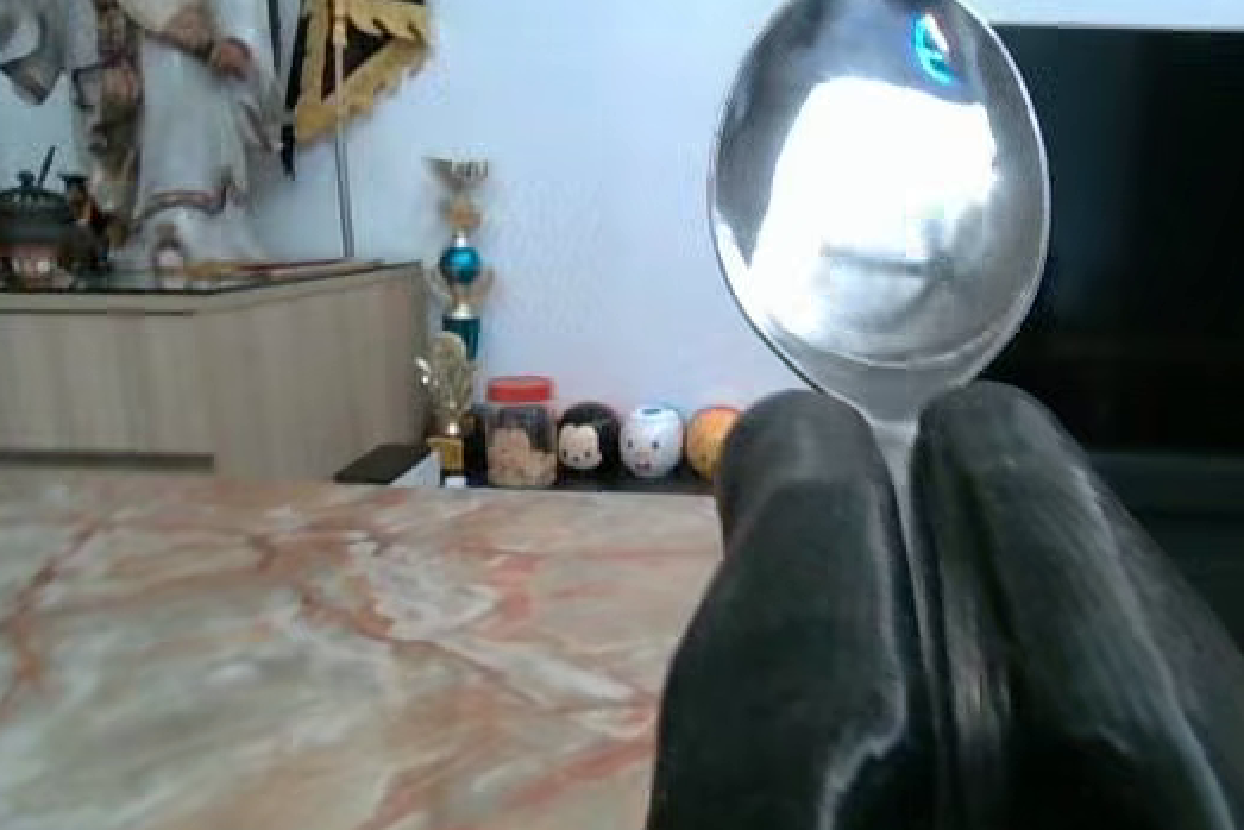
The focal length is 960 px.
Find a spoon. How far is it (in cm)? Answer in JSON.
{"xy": [878, 172], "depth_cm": 11.3}
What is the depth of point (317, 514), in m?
0.830
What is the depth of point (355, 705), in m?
0.513
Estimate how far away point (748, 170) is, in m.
0.113
